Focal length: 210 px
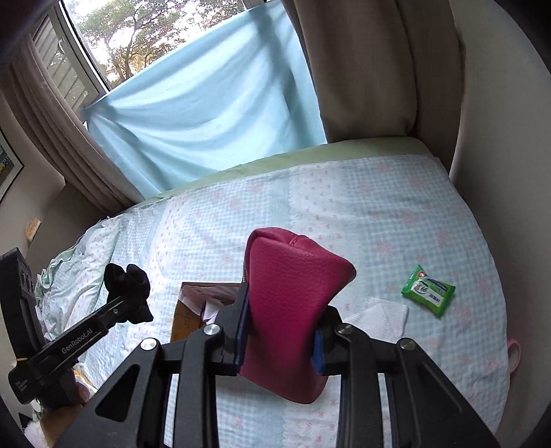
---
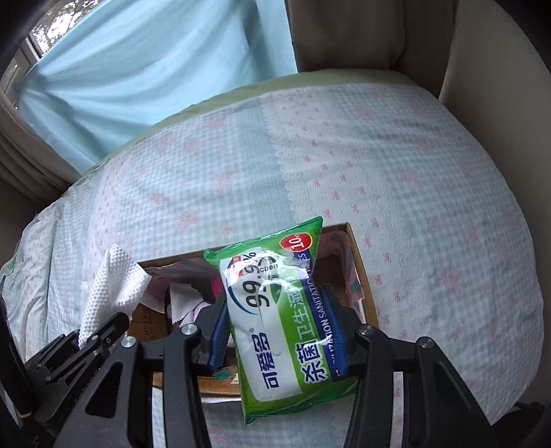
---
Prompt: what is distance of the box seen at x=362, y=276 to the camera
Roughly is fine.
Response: 20cm

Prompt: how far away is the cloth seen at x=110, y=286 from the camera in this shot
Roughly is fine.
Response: 15cm

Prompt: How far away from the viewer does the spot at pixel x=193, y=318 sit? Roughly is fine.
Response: 26cm

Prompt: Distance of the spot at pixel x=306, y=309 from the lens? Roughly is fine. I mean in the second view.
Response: 8cm

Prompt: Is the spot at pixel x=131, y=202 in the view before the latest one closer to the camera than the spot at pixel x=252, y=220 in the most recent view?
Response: no

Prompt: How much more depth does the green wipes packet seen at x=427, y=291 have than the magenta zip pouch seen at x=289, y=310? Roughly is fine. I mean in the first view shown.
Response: 25cm

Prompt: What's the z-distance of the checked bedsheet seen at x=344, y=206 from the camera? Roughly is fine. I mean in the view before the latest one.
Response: 55cm

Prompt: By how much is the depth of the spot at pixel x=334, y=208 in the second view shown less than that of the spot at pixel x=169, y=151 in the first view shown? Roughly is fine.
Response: 67cm

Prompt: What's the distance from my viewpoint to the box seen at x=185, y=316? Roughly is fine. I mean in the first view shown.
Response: 46cm

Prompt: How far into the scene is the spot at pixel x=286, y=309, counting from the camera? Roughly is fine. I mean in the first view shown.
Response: 9cm

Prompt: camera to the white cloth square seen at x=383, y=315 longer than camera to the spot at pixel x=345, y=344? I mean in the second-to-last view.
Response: yes

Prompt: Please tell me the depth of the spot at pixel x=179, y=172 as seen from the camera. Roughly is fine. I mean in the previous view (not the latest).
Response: 113cm

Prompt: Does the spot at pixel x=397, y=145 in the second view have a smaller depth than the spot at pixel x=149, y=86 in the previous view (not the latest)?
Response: yes

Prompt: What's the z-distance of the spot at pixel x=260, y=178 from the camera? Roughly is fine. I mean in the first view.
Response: 73cm

